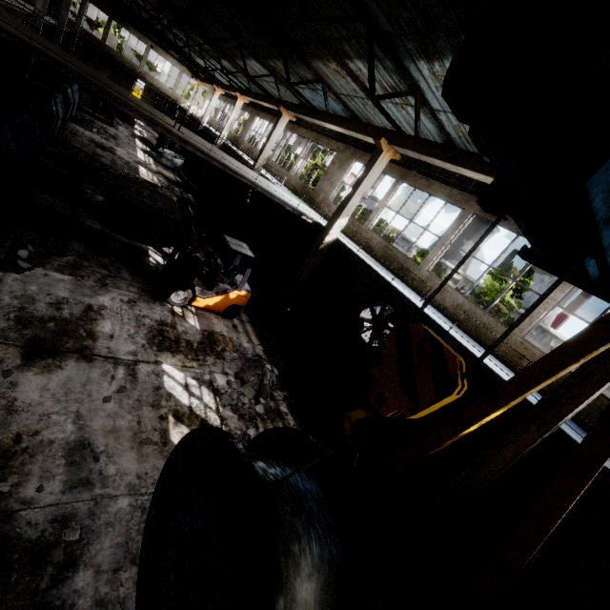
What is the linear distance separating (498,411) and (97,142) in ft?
79.9

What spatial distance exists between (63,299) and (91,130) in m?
19.7

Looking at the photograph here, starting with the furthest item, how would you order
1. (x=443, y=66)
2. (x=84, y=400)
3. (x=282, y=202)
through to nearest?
(x=282, y=202)
(x=443, y=66)
(x=84, y=400)

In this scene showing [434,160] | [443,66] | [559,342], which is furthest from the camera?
[559,342]

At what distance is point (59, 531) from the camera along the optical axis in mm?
3826

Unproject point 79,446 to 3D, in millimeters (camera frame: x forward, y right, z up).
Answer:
(4723, -3490, -2192)

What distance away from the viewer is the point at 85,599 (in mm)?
3488

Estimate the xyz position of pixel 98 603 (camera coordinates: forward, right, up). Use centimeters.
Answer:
(352, -238, -345)

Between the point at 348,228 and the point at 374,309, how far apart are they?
4905mm

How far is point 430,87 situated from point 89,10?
48634 mm

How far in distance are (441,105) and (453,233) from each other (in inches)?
169

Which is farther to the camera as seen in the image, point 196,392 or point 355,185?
point 355,185

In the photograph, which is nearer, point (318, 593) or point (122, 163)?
point (318, 593)

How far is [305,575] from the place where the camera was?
2.03 meters

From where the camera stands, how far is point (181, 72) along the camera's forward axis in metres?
39.8

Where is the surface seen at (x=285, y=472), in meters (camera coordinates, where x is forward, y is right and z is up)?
(2.57, -0.16, -1.41)

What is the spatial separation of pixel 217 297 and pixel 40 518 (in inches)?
261

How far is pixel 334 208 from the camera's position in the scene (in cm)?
1719

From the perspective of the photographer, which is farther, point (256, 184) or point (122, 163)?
point (122, 163)

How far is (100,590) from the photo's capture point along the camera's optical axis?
3.62m

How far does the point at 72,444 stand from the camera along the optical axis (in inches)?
185

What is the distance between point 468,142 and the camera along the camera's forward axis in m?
11.3

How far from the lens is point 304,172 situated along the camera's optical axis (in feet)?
169
